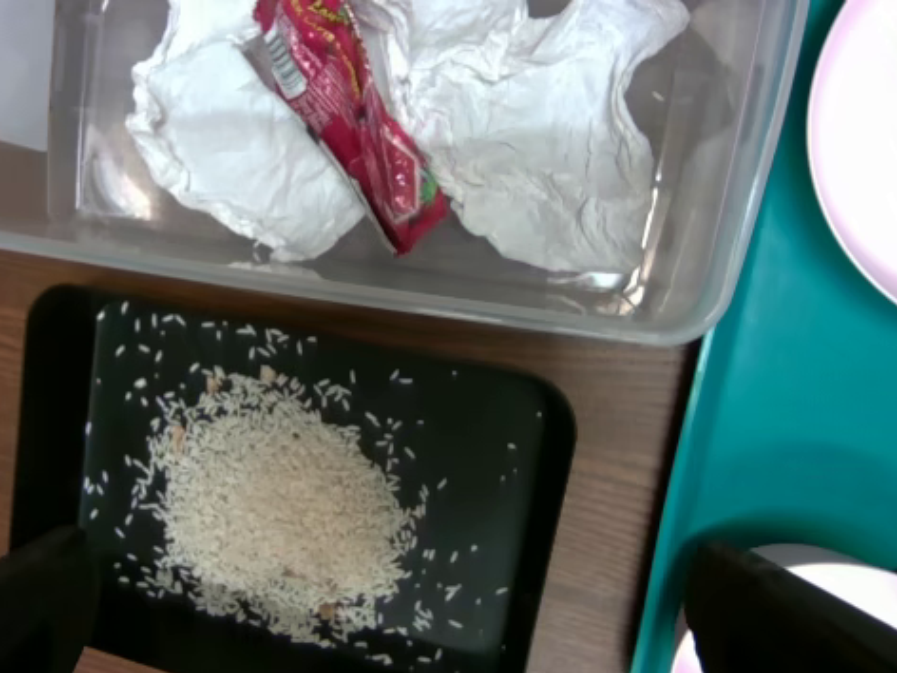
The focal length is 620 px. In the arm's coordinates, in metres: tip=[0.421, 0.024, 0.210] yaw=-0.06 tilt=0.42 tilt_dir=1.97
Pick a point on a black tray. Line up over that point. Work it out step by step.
Black tray: at (489, 407)
Going straight down, the gripper lands at: (479, 380)
Error right in the image ~ 0.006 m
Error up in the image ~ -0.014 m
Image right, in the arm's axes = (cos(yaw), sin(yaw)) = (cos(-0.06), sin(-0.06)) = (0.998, -0.060)
Image up, in the arm's axes = (-sin(yaw), cos(yaw)) = (0.060, 0.998)
Move = error right * image right + error up * image up = 0.006 * (0.998, -0.060) + (-0.014) * (0.060, 0.998) = (0.005, -0.014) m
Goal = tip + move = (0.421, 0.024) + (0.005, -0.014) = (0.426, 0.010) m
Distance to move = sqrt(0.005**2 + (-0.014)**2) = 0.015 m
Lined up before the move (within 0.02 m)? 0.015 < 0.02, so yes
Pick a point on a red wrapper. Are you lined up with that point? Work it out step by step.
Red wrapper: at (320, 59)
Going straight down, the gripper lands at: (479, 380)
Error right in the image ~ -0.069 m
Error up in the image ~ 0.143 m
Image right, in the arm's axes = (cos(yaw), sin(yaw)) = (cos(-0.06), sin(-0.06)) = (0.998, -0.060)
Image up, in the arm's axes = (-sin(yaw), cos(yaw)) = (0.060, 0.998)
Move = error right * image right + error up * image up = -0.069 * (0.998, -0.060) + 0.143 * (0.060, 0.998) = (-0.060, 0.147) m
Goal = tip + move = (0.421, 0.024) + (-0.060, 0.147) = (0.361, 0.171) m
Distance to move = sqrt((-0.060)**2 + 0.147**2) = 0.159 m
Lined up (within 0.02 m)? 0.159 >= 0.02, so no
